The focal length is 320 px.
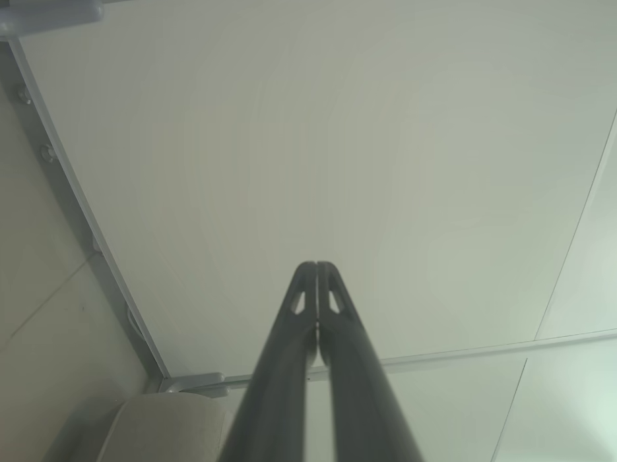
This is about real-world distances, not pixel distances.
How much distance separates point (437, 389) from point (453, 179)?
643 mm

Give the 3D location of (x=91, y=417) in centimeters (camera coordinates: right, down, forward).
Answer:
(-48.5, 41.8, 72.7)

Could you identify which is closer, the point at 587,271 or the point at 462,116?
the point at 462,116

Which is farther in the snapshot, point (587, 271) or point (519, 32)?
point (587, 271)

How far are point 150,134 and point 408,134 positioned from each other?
0.489m

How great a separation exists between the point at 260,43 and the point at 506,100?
0.457 metres

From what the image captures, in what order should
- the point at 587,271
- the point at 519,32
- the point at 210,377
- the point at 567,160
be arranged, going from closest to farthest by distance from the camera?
1. the point at 519,32
2. the point at 567,160
3. the point at 587,271
4. the point at 210,377

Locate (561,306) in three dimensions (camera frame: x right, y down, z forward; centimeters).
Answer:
(69.5, 20.9, 85.3)

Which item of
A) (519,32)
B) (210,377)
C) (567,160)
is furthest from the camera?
(210,377)

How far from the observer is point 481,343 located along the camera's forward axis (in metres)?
0.921

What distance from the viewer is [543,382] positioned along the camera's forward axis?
93.2 centimetres

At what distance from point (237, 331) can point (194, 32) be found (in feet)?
2.318

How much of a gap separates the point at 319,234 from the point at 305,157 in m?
0.181

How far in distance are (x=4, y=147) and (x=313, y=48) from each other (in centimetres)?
57.8

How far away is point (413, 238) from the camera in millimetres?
741

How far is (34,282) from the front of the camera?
0.618 metres

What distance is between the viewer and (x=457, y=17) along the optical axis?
20.26 inches

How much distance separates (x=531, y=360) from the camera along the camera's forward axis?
2.923 feet

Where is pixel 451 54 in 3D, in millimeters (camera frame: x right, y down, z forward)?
(248, -308, 543)

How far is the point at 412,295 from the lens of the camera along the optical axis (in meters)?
0.833

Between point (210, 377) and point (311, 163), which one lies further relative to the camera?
point (210, 377)

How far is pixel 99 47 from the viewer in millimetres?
535

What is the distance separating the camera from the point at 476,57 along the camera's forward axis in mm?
545
